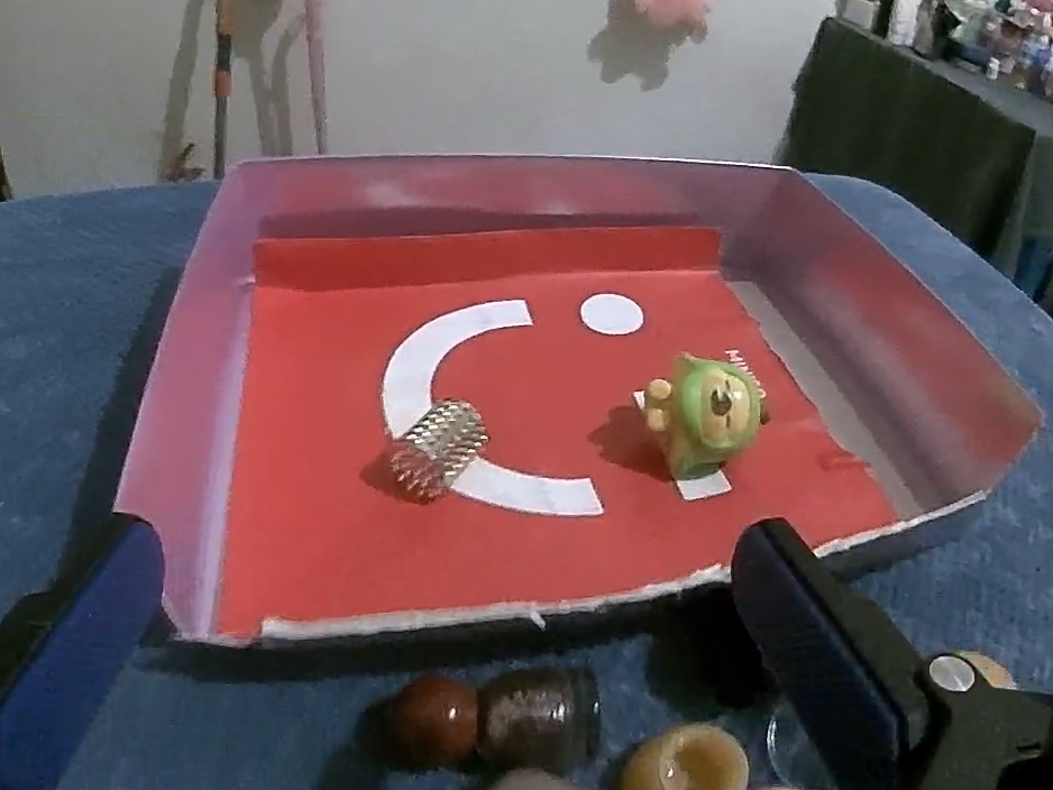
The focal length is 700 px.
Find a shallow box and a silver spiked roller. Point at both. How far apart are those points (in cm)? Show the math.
Shallow box: at (181, 328), depth ≈ 22.6 cm
Silver spiked roller: at (439, 451), depth ≈ 24.2 cm
Difference in the image plane ≈ 9.8 cm
Depth difference = 24.2 - 22.6 = 1.6 cm
Distance = √(difference in the image plane² + depth difference²) = √(9.8² + 1.6²) = 9.9 cm
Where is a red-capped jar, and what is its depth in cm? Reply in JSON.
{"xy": [490, 717], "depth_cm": 16.2}
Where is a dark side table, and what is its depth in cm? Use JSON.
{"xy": [1000, 148], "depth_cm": 83.7}
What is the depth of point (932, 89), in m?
0.989
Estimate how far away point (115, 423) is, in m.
0.271
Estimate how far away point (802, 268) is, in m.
0.359
